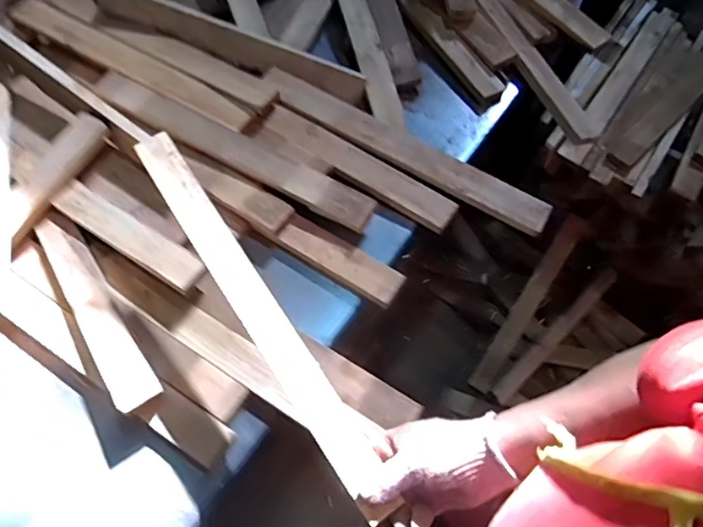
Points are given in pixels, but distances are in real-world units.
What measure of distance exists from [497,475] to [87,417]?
0.51 meters

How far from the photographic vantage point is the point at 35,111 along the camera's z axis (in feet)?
2.96

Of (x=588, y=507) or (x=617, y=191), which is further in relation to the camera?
(x=617, y=191)

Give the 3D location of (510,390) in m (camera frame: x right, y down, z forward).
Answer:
(0.414, 0.331, 1.417)

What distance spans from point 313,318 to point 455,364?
32.79 inches

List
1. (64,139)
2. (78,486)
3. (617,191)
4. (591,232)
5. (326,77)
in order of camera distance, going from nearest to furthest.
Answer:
(78,486), (64,139), (326,77), (617,191), (591,232)

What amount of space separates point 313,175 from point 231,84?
8.96 inches

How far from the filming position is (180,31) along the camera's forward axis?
953mm

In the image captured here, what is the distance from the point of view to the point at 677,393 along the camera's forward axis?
35.5 centimetres

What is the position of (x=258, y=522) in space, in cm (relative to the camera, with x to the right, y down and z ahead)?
(-20.4, 57.0, 119.6)

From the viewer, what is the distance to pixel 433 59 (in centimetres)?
101.6

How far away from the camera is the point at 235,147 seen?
0.83 metres

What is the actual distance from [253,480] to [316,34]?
0.95m

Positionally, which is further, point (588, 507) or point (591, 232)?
point (591, 232)

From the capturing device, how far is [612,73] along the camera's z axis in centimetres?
118.2

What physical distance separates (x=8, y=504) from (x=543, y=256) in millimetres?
1349

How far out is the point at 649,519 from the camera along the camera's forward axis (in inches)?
9.41

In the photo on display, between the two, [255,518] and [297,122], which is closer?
[297,122]

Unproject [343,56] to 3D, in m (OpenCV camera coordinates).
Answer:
(-0.016, -0.397, 1.032)

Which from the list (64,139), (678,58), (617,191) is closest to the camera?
(64,139)

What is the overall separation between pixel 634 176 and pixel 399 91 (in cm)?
50.9

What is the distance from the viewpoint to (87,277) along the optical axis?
0.74 m

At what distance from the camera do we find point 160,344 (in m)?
0.71
